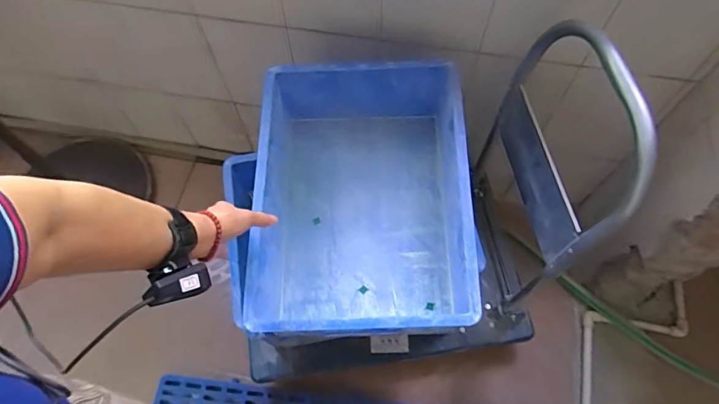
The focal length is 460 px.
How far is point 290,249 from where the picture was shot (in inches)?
34.96

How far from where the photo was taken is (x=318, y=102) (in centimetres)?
93.4

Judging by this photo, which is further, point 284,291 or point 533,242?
point 533,242

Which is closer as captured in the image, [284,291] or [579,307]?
[284,291]

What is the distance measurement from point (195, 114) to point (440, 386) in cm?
107.6

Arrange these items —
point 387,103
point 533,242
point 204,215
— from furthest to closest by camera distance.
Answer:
point 533,242 > point 387,103 > point 204,215

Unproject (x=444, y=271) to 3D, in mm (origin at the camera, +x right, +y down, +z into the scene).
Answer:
(158, 129, 855)

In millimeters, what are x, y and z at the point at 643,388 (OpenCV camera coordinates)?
(748, 491, 1215)

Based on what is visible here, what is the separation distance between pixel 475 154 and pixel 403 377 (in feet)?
2.05

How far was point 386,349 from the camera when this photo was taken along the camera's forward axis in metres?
1.11

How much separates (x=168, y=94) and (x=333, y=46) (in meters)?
0.60

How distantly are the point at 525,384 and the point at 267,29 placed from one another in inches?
42.38

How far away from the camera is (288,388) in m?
1.20

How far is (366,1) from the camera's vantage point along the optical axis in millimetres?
882

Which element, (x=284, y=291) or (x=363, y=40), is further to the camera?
(x=363, y=40)

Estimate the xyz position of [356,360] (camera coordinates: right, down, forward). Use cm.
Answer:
(-0.8, 38.9, 112.7)

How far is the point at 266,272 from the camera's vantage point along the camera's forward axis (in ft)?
2.47

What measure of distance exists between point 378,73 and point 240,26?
38.8 centimetres

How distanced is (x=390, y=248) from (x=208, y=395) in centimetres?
68.6

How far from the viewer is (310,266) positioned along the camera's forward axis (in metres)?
0.88

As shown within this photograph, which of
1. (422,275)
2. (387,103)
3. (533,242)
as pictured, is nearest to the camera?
(422,275)

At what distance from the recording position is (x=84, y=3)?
1.09 m

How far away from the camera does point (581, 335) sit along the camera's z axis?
1218mm
